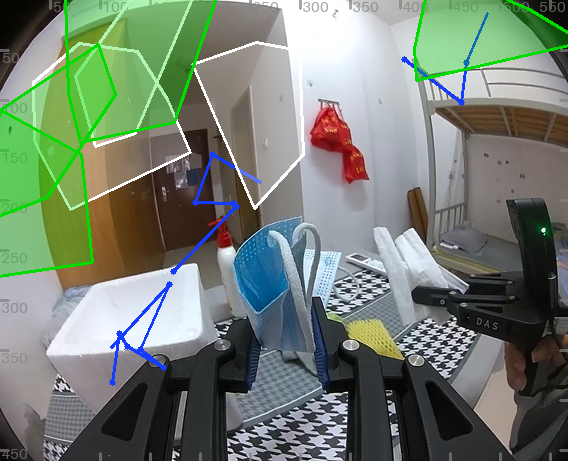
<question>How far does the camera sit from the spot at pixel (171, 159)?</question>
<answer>Roughly 314 cm.</answer>
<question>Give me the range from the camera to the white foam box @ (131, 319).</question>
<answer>Roughly 25 cm.</answer>
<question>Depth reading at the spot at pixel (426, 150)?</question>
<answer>Roughly 190 cm.</answer>
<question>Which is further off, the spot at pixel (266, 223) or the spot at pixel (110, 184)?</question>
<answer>The spot at pixel (266, 223).</answer>
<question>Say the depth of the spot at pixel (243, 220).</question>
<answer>Roughly 290 cm.</answer>
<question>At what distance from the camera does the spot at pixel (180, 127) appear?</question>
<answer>Roughly 305 cm.</answer>
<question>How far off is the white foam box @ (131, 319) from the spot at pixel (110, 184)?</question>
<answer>Roughly 125 cm.</answer>
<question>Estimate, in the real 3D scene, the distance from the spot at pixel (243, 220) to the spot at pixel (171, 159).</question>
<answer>Roughly 181 cm.</answer>
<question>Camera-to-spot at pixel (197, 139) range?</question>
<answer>Roughly 326 cm.</answer>
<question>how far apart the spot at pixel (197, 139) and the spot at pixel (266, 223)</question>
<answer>Roughly 237 cm.</answer>
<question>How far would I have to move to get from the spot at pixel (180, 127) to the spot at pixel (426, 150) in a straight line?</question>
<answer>Roughly 372 cm.</answer>
